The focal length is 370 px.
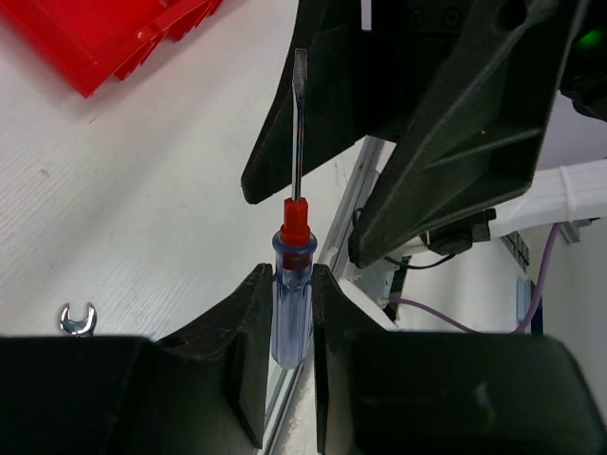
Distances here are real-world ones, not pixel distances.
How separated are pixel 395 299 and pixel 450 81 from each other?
451mm

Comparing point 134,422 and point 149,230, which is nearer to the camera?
point 134,422

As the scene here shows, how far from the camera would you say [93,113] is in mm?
313

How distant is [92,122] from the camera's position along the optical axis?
0.31 meters

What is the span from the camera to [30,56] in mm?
290

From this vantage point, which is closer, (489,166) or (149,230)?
(489,166)

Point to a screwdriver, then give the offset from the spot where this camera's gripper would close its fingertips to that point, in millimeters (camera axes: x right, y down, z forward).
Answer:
(294,284), offset (1, 3, -10)

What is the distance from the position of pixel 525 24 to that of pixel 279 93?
86 millimetres

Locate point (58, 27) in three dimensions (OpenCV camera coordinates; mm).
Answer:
(-181, -150, 268)

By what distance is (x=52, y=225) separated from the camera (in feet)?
0.89

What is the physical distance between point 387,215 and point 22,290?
0.864 feet

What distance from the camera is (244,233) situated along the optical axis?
0.39 m

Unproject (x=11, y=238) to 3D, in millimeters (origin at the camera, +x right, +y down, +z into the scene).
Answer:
(-204, 4, 254)

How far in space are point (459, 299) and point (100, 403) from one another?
724 mm

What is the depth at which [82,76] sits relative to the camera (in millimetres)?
280

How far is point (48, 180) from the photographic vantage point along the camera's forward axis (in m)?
0.28

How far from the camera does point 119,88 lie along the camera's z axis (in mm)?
333

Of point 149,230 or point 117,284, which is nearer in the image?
point 117,284
